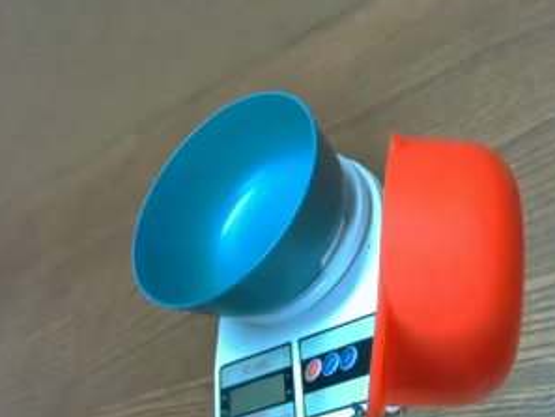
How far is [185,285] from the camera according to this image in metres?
0.46

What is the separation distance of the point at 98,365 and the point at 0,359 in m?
0.19

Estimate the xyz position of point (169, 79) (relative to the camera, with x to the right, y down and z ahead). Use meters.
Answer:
(-0.120, -0.149, 0.745)

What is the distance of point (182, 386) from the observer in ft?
1.69

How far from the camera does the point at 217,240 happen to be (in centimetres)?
49.8

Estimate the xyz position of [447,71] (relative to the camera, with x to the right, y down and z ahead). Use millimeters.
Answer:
(141, -114, 492)

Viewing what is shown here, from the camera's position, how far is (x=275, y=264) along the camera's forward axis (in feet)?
1.22

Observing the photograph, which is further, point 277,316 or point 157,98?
point 157,98

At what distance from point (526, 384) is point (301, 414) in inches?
5.86

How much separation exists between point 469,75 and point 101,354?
16.75 inches

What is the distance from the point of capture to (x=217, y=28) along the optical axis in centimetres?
68.2

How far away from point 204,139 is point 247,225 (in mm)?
74

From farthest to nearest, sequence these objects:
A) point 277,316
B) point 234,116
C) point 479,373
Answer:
1. point 234,116
2. point 277,316
3. point 479,373

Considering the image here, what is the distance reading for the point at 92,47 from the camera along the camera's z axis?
0.72 m

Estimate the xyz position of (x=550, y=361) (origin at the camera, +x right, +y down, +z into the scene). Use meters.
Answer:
(0.153, 0.086, 0.317)

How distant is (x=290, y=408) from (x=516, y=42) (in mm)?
324

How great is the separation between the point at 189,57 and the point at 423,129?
1.103 ft

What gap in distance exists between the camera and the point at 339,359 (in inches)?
15.53

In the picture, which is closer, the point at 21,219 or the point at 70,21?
the point at 70,21

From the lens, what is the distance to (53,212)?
0.85m

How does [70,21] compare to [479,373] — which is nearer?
[479,373]

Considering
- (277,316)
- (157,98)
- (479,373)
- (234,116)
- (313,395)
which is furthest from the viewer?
(157,98)

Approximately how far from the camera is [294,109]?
427 millimetres
